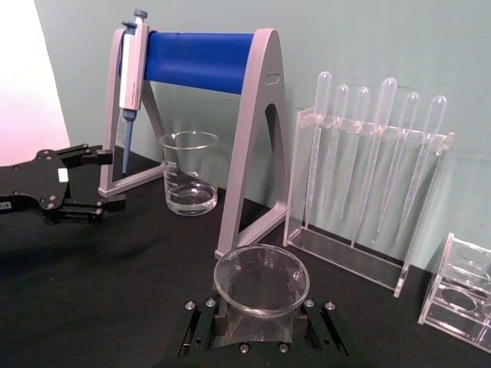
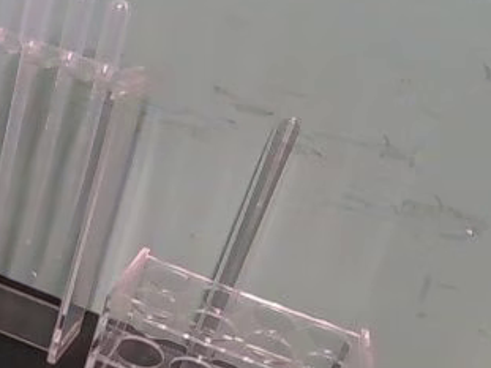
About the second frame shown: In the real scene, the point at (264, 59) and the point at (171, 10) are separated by 6.4 centimetres, point to point.
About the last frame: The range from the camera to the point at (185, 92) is 39.1 centimetres.
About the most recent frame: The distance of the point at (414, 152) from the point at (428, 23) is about 7.4 centimetres.
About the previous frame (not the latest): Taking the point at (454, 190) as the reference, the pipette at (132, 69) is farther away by 8.9 centimetres.
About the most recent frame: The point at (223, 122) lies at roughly 39.3 centimetres from the camera.
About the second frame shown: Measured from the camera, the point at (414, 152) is 38.0 centimetres away.
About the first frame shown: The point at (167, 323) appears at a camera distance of 30.0 centimetres.
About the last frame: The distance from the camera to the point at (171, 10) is 37.9 centimetres.
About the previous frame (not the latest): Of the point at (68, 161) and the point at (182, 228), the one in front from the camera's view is the point at (68, 161).
